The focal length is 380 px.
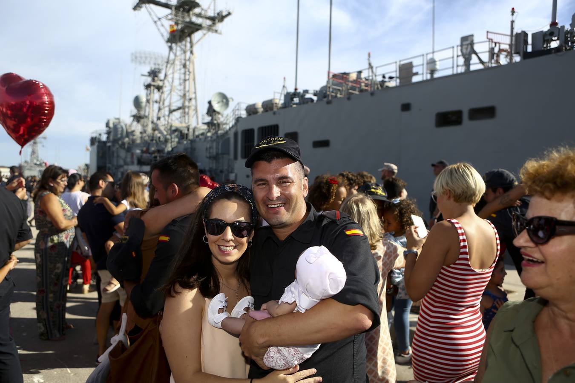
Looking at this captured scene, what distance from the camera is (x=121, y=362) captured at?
7.45 feet

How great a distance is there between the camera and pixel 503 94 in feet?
39.5

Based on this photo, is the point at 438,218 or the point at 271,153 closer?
the point at 271,153

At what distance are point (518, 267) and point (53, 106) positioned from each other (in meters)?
5.51

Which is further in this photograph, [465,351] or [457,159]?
[457,159]

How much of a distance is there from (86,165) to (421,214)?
49090mm

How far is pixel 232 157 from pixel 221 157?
2280mm

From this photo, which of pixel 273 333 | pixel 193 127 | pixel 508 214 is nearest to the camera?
pixel 273 333

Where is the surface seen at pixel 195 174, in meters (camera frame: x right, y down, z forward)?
(-0.77, -0.14, 3.21)

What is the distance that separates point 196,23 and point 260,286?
3535 cm

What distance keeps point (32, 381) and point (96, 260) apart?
1.45 m

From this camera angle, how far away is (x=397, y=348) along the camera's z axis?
15.7 ft

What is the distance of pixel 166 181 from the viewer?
10.2ft

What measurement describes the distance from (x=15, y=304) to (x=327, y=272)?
6.82m

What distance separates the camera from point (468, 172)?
2.66 meters

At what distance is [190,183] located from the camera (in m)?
3.14

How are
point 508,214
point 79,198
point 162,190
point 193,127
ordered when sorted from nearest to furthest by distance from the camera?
point 162,190
point 508,214
point 79,198
point 193,127

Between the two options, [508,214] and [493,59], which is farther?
[493,59]

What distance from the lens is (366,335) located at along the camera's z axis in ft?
9.71

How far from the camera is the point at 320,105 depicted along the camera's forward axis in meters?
17.8

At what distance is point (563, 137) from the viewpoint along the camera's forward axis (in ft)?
35.4

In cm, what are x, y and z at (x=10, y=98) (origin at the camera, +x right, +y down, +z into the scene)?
(-284, -95, 393)

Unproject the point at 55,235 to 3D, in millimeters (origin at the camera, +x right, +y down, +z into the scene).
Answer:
(-3090, 582, 5090)
